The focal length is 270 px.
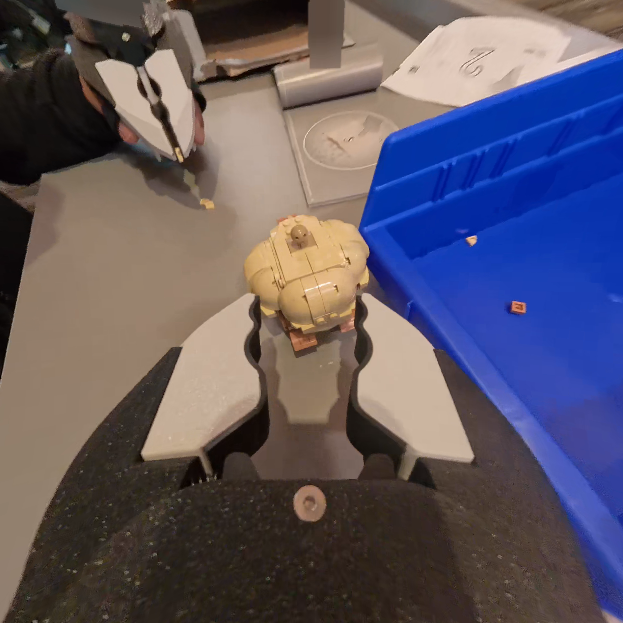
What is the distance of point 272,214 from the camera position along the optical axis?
10.72 inches

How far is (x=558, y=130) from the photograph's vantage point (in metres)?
0.179

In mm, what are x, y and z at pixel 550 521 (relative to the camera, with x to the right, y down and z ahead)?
(45, 40, 51)

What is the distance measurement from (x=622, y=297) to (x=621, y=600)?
183 mm

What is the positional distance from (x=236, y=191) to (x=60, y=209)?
0.681ft

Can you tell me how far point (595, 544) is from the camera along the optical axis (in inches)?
3.78

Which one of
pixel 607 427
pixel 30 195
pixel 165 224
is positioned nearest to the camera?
pixel 607 427

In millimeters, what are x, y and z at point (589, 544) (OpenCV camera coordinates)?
(100, 84, 98)

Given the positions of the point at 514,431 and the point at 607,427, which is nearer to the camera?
the point at 514,431

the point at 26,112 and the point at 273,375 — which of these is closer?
the point at 273,375

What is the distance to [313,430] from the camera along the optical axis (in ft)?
0.561

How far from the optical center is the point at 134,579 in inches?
1.56

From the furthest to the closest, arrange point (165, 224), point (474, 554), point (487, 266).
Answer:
point (165, 224) → point (487, 266) → point (474, 554)

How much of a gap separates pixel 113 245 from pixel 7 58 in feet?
1.822

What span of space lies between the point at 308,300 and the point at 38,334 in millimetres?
244

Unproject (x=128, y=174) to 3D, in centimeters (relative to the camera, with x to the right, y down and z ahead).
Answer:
(-22.3, -16.5, 33.0)

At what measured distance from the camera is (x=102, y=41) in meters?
0.223

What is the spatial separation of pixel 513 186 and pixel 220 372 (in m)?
0.240

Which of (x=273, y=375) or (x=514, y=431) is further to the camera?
(x=273, y=375)

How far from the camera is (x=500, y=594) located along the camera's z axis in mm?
40

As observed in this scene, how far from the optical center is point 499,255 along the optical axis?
0.218 metres

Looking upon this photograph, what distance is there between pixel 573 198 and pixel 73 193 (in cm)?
51.6

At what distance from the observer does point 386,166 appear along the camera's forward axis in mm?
151
